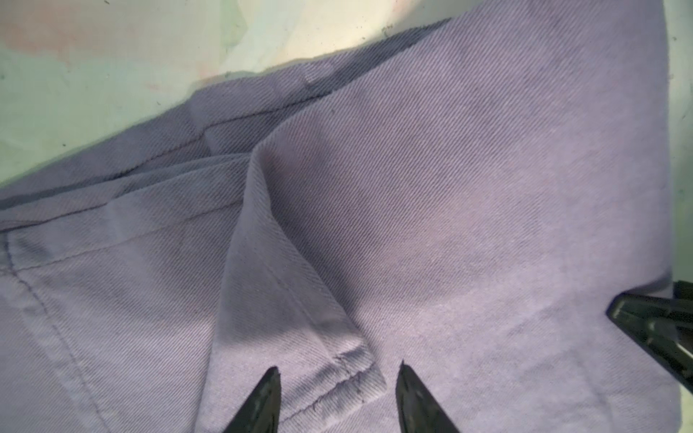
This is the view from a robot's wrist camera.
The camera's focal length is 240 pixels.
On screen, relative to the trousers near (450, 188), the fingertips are lower.
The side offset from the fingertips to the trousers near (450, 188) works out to 4.9cm to the right.
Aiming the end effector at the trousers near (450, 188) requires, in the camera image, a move up.
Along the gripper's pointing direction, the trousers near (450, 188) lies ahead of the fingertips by 4.1cm.
